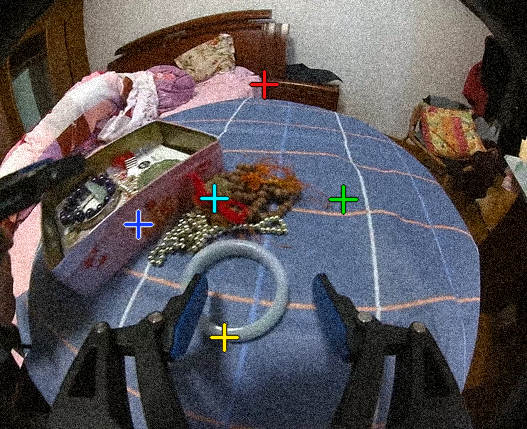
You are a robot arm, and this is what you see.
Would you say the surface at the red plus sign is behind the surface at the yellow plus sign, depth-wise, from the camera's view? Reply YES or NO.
YES

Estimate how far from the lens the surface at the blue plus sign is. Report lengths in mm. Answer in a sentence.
The image puts the surface at the blue plus sign at a depth of 145 millimetres.

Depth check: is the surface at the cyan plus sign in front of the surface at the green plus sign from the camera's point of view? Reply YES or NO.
YES

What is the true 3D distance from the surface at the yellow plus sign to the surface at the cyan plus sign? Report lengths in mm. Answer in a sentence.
Measured point to point, the surface at the yellow plus sign and the surface at the cyan plus sign are 102 millimetres apart.

